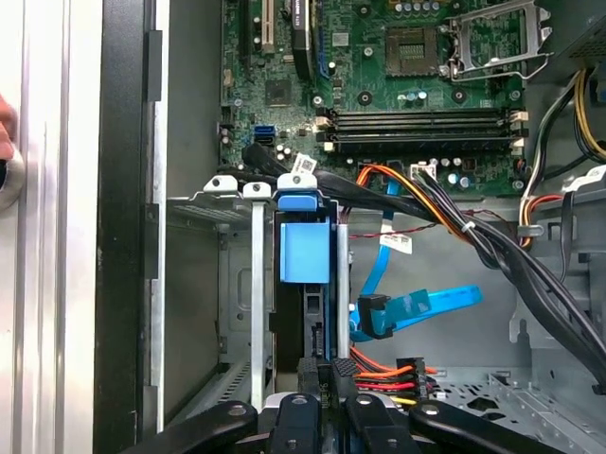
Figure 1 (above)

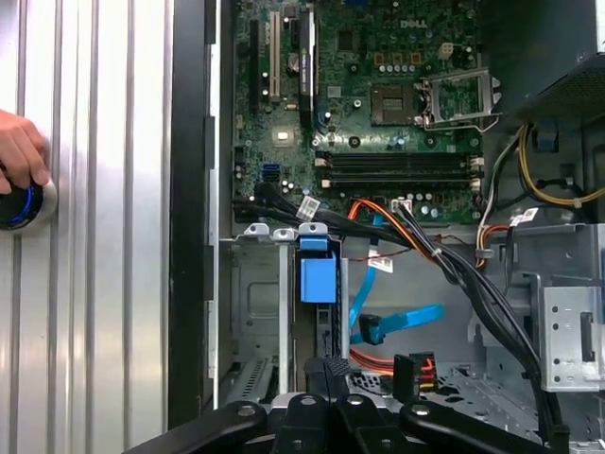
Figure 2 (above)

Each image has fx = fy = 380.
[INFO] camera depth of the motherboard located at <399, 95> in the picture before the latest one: 0.30 m
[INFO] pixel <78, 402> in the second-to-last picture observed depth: 0.33 m
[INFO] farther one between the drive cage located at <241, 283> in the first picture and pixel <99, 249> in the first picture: the drive cage located at <241, 283> in the first picture
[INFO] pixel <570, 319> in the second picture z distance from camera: 0.22 m
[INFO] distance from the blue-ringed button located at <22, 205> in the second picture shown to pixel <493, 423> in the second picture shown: 0.45 m
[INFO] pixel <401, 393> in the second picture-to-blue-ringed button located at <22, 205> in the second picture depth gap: 0.16 m
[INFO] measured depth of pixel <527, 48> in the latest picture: 0.30 m
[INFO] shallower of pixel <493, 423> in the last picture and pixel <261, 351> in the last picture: pixel <493, 423> in the last picture
